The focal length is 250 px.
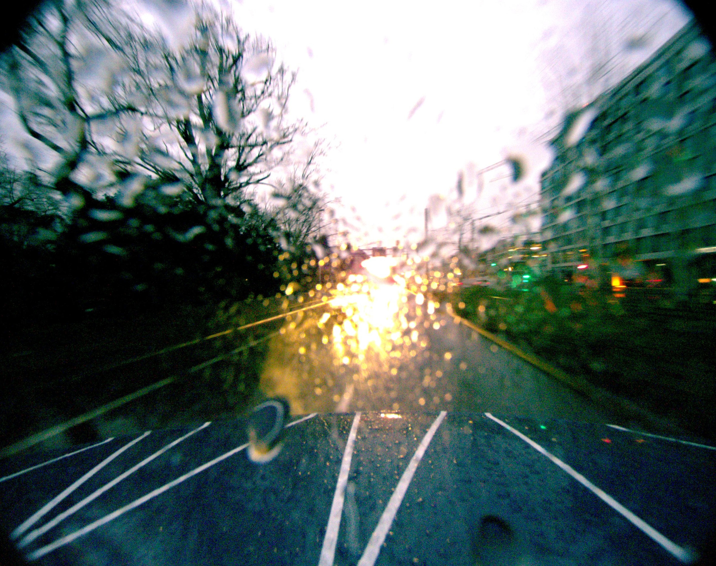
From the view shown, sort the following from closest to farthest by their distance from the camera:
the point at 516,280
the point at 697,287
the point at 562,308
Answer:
1. the point at 562,308
2. the point at 697,287
3. the point at 516,280

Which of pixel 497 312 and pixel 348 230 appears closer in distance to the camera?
pixel 497 312

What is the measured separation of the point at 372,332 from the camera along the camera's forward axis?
813 centimetres

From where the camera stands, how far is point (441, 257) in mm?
25000

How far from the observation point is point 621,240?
39832mm

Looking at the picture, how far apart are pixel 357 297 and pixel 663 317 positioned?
11.6 m

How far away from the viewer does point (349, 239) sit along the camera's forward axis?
38593 mm

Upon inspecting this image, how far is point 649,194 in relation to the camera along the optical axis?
116ft

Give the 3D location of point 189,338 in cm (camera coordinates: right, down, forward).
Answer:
(-544, 169, 803)

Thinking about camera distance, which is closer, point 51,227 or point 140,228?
point 51,227

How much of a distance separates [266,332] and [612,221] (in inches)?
2212

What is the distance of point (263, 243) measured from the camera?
18.9 meters

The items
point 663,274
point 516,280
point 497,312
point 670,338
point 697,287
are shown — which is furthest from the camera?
point 516,280

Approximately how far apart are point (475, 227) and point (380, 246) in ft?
85.8

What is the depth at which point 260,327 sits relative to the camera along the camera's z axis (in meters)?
12.8

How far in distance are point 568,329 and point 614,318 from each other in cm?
323

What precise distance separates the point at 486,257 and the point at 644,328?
39.5 metres

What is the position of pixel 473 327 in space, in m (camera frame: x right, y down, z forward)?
(3.57, 1.30, 7.85)

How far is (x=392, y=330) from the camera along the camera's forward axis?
8554 mm

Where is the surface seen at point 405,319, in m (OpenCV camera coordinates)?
(1.99, 1.44, 10.77)

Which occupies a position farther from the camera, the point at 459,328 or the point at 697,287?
the point at 697,287

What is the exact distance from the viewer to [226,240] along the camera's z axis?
12245 millimetres

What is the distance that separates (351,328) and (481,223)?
998cm
